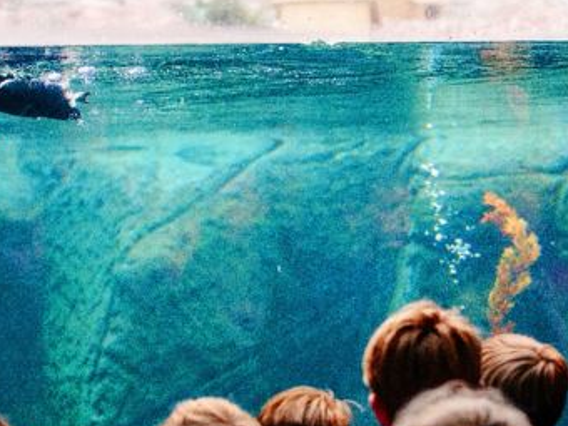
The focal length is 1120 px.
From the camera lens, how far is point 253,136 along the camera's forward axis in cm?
1153

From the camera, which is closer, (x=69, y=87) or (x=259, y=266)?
(x=69, y=87)

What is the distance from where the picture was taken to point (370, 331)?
12.9m

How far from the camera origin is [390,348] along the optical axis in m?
3.46

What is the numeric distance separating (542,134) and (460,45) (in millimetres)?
3557

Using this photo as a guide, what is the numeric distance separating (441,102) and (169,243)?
10.5 feet

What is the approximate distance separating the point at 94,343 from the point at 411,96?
4.31 m

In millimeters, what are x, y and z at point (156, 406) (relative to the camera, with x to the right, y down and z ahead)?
(-1340, 2040, 11836)

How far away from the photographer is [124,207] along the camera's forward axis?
40.0 ft

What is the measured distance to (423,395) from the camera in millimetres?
3135

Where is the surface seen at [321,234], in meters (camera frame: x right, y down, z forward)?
(0.40, 0.23, 11.84)

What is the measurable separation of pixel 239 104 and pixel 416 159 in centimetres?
248

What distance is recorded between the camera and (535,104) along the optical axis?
10.8 meters

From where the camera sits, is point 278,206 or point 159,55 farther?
point 278,206

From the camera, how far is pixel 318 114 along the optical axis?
1091cm

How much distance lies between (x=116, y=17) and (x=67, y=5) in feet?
1.11

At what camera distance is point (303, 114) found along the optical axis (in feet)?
35.7

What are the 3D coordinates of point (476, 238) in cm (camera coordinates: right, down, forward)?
(205, 26, 1175)

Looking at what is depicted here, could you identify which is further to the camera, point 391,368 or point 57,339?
point 57,339

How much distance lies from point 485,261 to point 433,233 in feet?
2.45

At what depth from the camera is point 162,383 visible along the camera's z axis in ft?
38.9

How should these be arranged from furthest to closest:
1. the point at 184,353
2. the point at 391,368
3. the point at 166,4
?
the point at 184,353 > the point at 166,4 > the point at 391,368

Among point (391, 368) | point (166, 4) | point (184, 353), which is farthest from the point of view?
point (184, 353)
